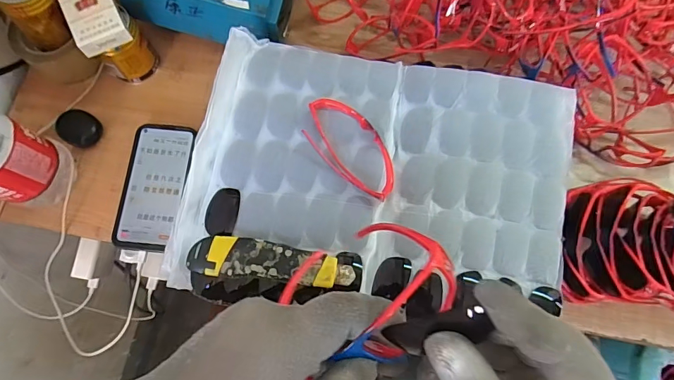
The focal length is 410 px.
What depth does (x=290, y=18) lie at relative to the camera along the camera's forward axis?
59.7 cm

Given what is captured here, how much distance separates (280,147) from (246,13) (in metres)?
0.188

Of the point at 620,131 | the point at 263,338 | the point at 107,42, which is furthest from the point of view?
the point at 620,131

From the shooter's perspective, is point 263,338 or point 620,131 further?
point 620,131

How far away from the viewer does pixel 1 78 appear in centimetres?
55.7

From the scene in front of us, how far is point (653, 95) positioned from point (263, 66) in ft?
1.672

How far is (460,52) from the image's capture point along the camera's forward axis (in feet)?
1.992

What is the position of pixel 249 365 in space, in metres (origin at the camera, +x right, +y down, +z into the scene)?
(-0.037, 0.075, 0.176)

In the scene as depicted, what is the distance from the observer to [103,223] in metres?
0.526

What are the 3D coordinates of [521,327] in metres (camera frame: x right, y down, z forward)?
(0.081, 0.060, 0.181)

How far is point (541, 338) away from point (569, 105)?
35.3cm

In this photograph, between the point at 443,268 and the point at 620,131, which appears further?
the point at 620,131

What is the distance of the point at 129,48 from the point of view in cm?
51.8

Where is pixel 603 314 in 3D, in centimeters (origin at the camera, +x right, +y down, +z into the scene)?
(33.1, 15.5, 51.0)

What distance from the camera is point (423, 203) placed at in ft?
1.416

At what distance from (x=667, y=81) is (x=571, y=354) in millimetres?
572

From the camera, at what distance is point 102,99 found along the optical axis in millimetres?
568

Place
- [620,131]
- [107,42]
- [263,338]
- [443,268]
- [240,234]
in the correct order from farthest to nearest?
[620,131] > [107,42] > [240,234] > [443,268] > [263,338]

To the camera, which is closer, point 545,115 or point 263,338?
point 263,338

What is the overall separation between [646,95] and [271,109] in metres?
0.504

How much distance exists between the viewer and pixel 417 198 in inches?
17.06

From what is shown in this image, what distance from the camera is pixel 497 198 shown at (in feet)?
1.419

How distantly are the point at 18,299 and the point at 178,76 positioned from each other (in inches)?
17.70
